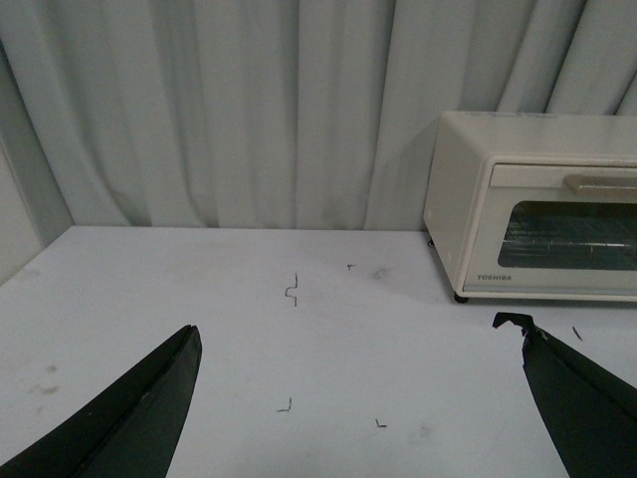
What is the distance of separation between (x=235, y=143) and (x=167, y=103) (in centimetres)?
10.3

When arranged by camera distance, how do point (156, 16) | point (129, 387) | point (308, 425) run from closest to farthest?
point (129, 387) < point (308, 425) < point (156, 16)

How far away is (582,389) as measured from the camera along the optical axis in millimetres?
80

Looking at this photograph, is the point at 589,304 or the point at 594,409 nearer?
the point at 594,409

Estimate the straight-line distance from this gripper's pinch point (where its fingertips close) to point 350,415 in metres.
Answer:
0.308

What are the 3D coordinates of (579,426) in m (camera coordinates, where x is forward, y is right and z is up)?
(0.081, 0.054, -0.038)

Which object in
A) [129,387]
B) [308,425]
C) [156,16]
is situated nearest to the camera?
[129,387]

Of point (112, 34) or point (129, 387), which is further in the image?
point (112, 34)

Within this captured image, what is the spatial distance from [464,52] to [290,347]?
42.6 centimetres

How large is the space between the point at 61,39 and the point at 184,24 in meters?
0.157

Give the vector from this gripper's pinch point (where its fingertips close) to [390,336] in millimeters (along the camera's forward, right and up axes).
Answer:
(367, 77, -86)

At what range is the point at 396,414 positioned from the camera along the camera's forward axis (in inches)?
14.87

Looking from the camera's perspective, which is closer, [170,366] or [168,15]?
[170,366]

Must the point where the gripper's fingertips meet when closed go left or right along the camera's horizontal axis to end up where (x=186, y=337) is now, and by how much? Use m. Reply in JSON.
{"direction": "left", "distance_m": 0.040}

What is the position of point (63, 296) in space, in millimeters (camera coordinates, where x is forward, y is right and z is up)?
(514, -333, -67)

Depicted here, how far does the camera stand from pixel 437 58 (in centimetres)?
50.7

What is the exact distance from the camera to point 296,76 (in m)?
0.521

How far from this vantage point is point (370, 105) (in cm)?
54.2

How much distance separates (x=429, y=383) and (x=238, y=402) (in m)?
0.195

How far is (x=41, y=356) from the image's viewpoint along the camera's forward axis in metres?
0.429

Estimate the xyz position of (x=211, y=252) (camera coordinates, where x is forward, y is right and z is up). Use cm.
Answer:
(60.7, -16.3, -1.2)

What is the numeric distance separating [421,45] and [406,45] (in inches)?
0.75

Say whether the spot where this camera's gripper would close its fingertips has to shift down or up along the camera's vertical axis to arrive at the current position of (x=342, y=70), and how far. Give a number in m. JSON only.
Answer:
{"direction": "up", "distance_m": 0.248}

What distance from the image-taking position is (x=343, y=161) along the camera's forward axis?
1.925ft

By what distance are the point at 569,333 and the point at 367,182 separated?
332 millimetres

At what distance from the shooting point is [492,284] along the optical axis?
480mm

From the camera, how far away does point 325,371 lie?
16.55 inches
